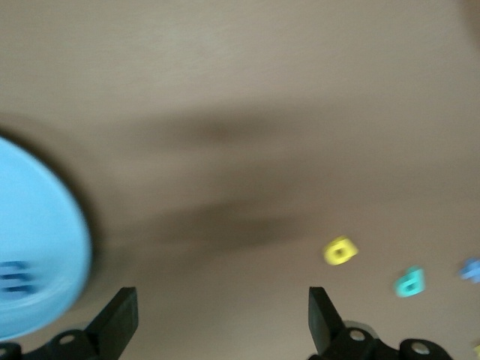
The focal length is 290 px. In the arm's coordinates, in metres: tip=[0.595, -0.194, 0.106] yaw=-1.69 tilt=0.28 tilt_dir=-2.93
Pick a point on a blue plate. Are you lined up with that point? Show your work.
Blue plate: at (37, 239)
Where the gripper would land: (219, 208)
Error right in the image ≈ -0.161 m
Error up in the image ≈ -0.015 m
Image right, in the arm's axes = (cos(yaw), sin(yaw)) = (cos(-1.69), sin(-1.69)) = (-0.119, -0.993)
Image up, in the arm's axes = (-sin(yaw), cos(yaw)) = (0.993, -0.119)
Move = error right × image right + error up × image up = -0.161 × (-0.119, -0.993) + (-0.015) × (0.993, -0.119) = (0.004, 0.162) m
Target = tip + move = (0.595, -0.194) + (0.004, 0.162) = (0.599, -0.032) m
Distance to move = √(0.004² + 0.162²) = 0.162 m
Lined up (within 0.02 m)? 0.162 ≥ 0.02, so no
